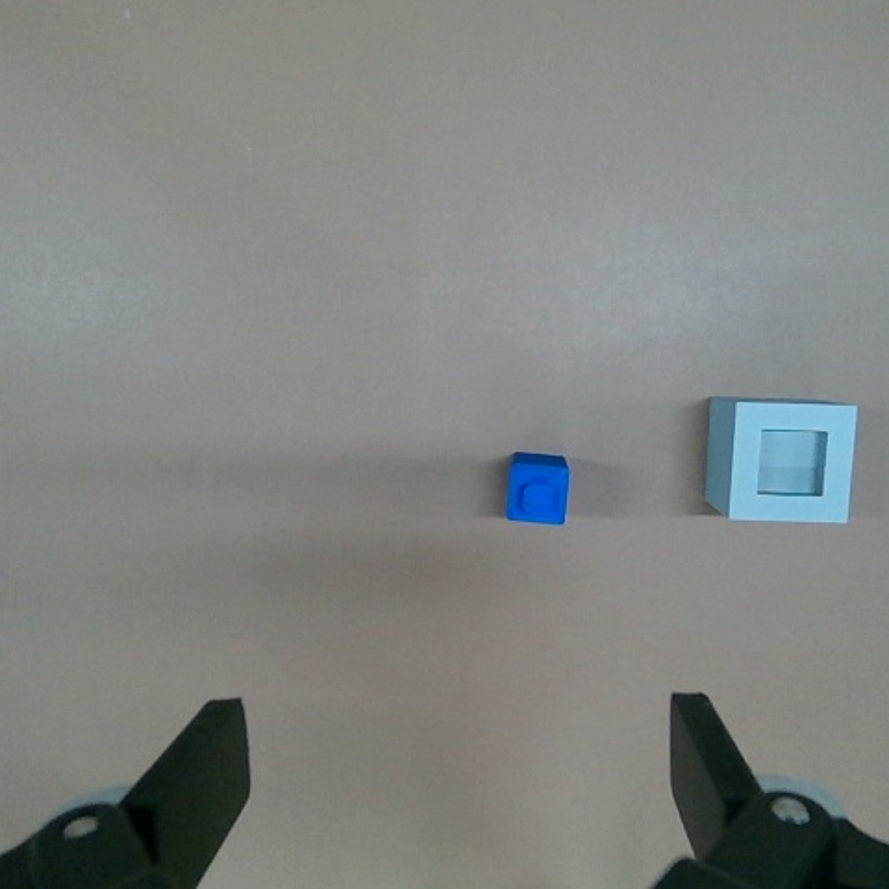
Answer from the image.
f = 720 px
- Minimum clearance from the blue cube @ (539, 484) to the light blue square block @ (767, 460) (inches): 5 inches
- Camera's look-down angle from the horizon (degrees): 80°
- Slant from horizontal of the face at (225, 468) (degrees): 0°
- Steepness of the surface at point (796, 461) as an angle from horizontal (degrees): 3°
